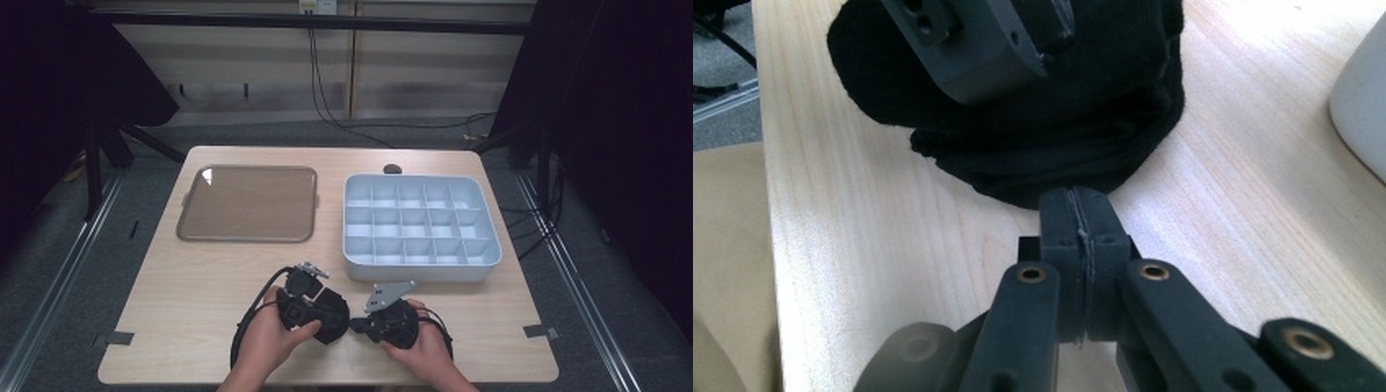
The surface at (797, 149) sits 6 in from the camera.
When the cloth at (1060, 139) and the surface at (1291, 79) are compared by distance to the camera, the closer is the cloth at (1060, 139).
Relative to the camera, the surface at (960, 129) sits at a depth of 4 in.
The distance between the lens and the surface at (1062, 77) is 4 in.
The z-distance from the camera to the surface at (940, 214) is 5 in.
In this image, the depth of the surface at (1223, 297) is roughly 4 in.
